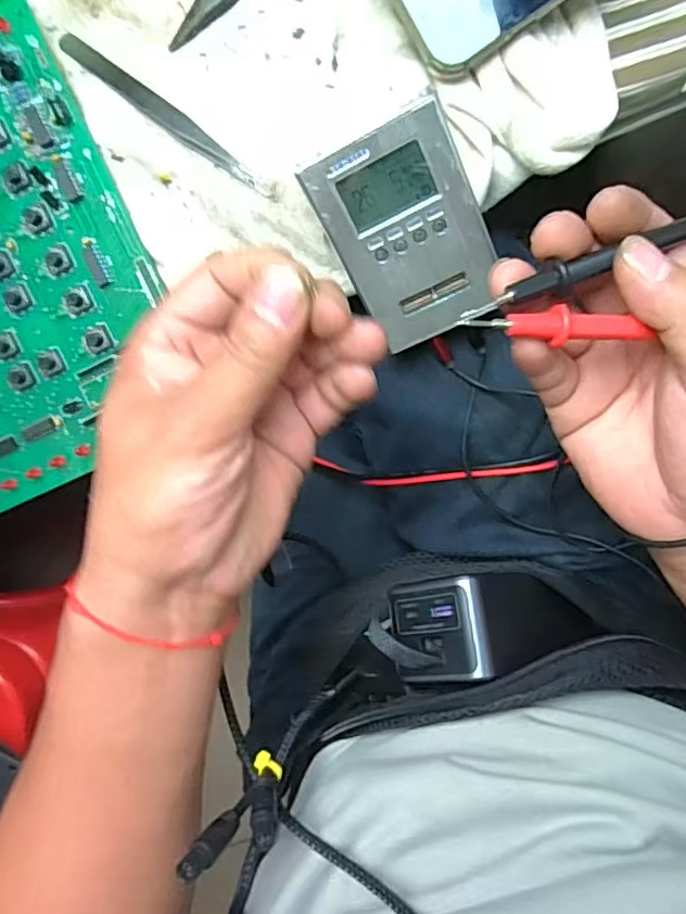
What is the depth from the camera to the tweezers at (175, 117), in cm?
30.5
